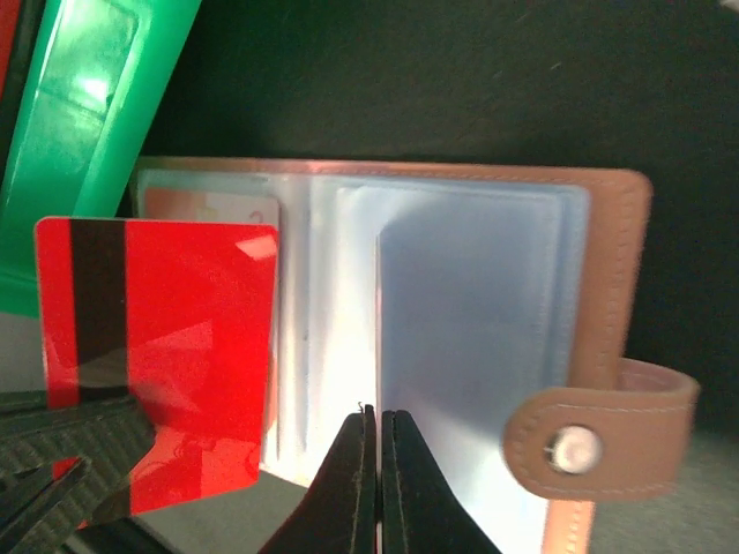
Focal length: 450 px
> What distance is the spot at [158, 81] from the camera at?
approximately 11.7 cm
> The spot at [230, 360] nearer to the lens than the spot at [716, 405]?
no
> What's the camera's distance to the spot at [325, 102]?
approximately 12.5 cm
> Looking at this photo, what's the depth of the spot at [641, 491]?
approximately 8.3 cm
> what is distance between the spot at [230, 360] and the spot at [333, 225]
approximately 4.7 cm
> What's the camera's distance to the spot at [333, 225]?
approximately 12.0 cm
